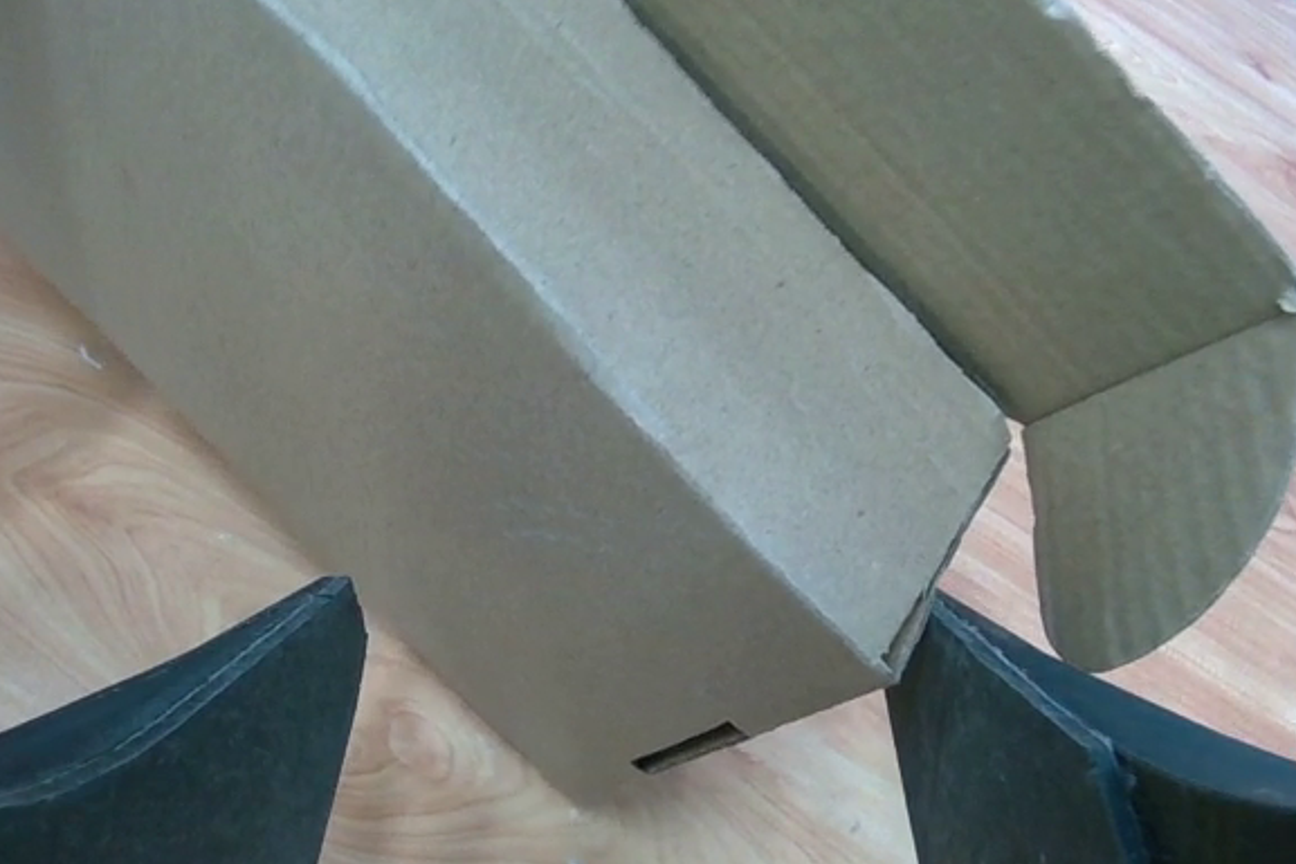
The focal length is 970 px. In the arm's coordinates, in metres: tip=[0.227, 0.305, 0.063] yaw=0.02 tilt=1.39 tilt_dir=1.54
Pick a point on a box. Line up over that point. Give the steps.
Box: at (475, 270)
Spot straight below the gripper: (576, 611)
Gap right in the picture ≈ -0.024 m
Gap up in the picture ≈ 0.025 m
Picture right, in the arm's axes = (cos(yaw), sin(yaw)) = (cos(0.02), sin(0.02)) = (1.000, 0.020)
Picture up, in the arm's axes = (-sin(yaw), cos(yaw)) = (-0.020, 1.000)
Move = gap right × picture right + gap up × picture up = -0.024 × (1.000, 0.020) + 0.025 × (-0.020, 1.000) = (-0.025, 0.025) m
New position = tip + move = (0.227, 0.305) + (-0.025, 0.025) = (0.202, 0.330) m
Distance to move = √((-0.025)² + 0.025²) = 0.035 m
Lined up before moving (within 0.02 m)? 0.035 ≥ 0.02, so no
